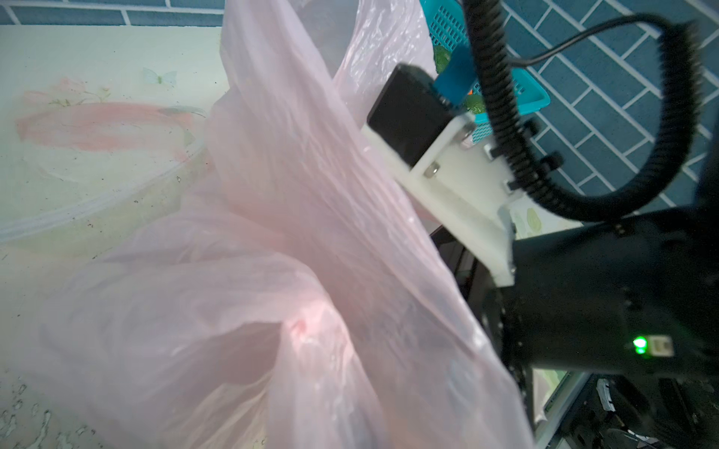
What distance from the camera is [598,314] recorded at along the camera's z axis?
8.4cm

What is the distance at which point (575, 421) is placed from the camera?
0.976ft

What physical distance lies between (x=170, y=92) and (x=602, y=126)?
0.734 metres

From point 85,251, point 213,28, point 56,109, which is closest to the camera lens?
point 85,251

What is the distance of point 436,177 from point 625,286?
6.9 cm

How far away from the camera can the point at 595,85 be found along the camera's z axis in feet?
1.536

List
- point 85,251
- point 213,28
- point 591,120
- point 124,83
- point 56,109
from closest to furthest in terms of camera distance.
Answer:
point 85,251
point 56,109
point 124,83
point 213,28
point 591,120

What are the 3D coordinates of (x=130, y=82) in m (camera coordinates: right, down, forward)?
(-0.289, -0.197, 0.330)

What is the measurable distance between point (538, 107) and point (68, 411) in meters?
0.655

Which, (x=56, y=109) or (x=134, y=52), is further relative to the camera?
(x=134, y=52)

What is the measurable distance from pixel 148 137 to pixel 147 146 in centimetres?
1.4

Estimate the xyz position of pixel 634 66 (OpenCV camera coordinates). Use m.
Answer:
(0.475, -0.278, 0.425)

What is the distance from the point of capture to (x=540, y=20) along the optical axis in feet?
1.641

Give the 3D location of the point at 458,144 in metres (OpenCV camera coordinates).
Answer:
(0.038, -0.033, 0.090)

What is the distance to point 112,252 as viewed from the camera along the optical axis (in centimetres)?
23.9

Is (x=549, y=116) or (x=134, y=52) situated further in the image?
(x=549, y=116)

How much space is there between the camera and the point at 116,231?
251 millimetres

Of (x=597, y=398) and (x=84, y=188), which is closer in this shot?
(x=84, y=188)

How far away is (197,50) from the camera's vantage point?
0.390 m

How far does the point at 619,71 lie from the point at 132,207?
759 millimetres

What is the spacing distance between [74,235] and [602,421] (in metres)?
0.606

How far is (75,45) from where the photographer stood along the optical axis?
33.0 centimetres

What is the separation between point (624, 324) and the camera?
0.262ft
